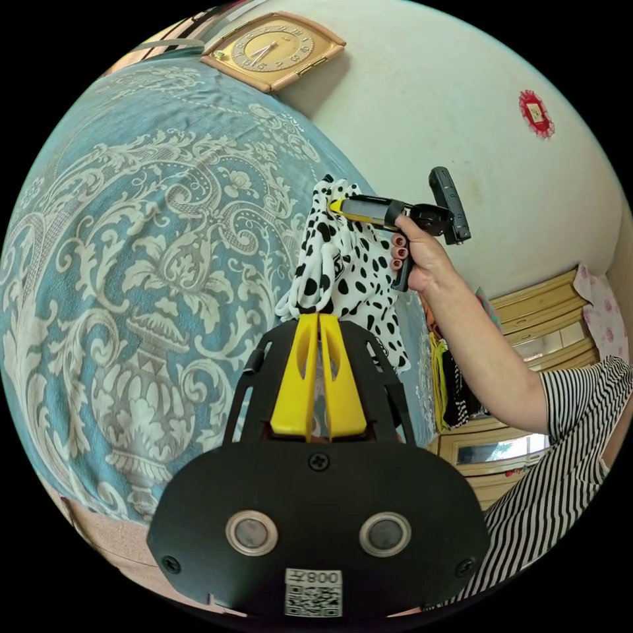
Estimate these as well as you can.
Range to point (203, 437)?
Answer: roughly 124 mm
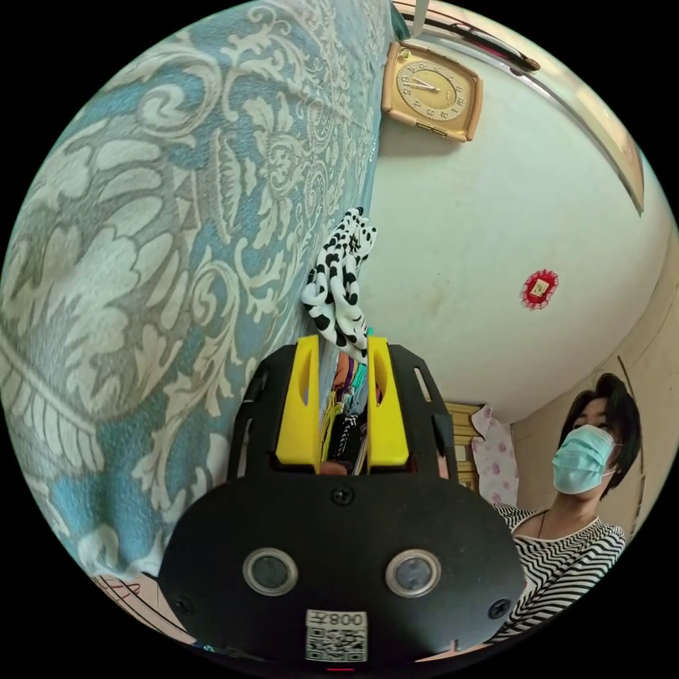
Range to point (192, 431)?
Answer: roughly 80 mm
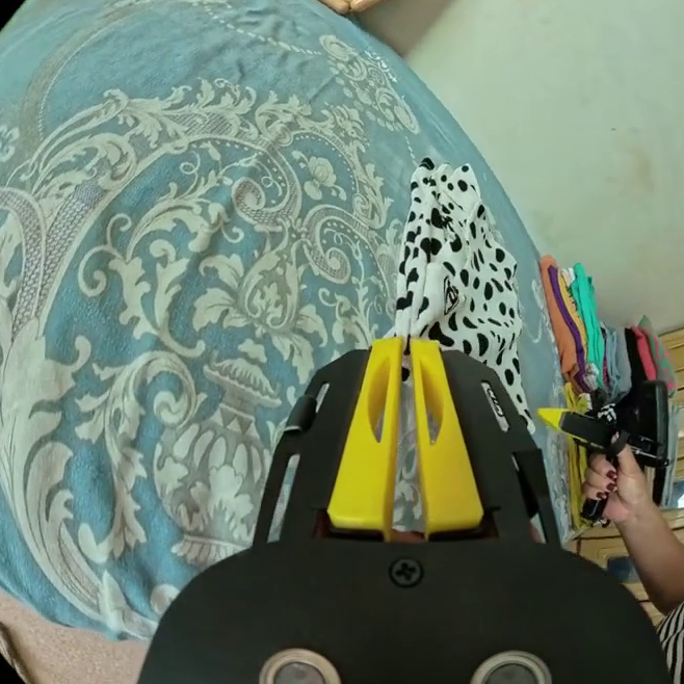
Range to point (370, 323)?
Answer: roughly 298 mm
